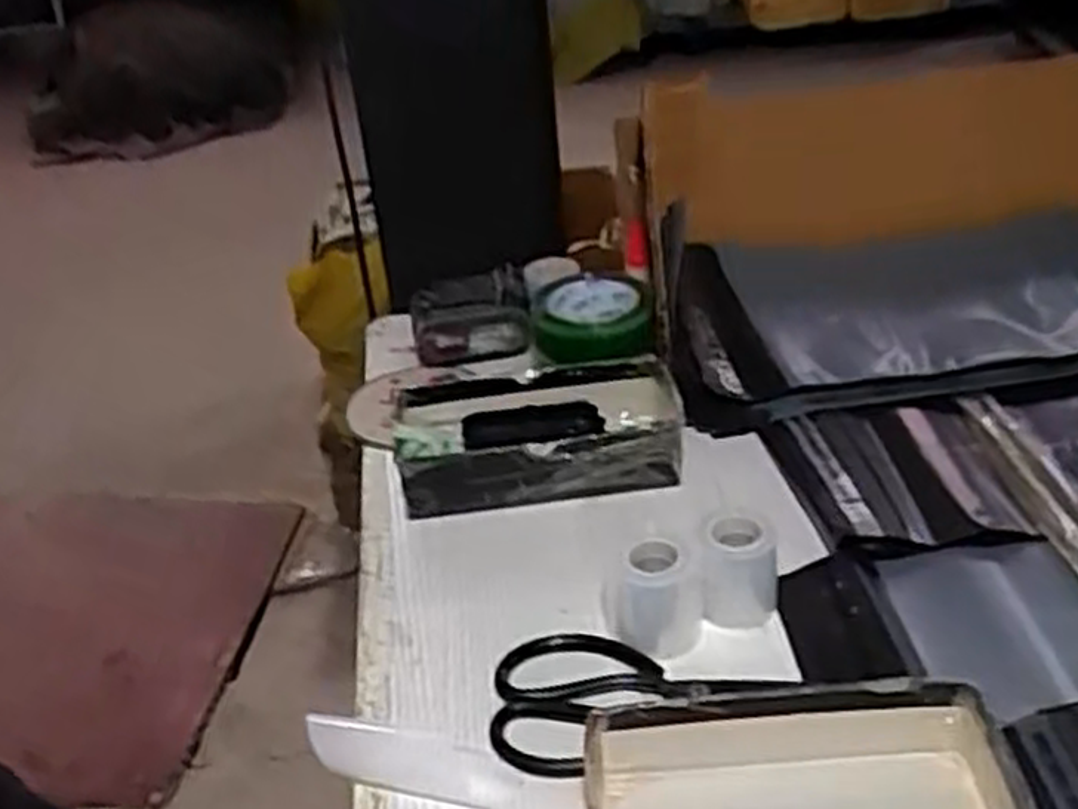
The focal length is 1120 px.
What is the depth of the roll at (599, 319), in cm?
96.1
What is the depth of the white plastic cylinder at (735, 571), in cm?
73.7
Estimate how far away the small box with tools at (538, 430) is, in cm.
90.2
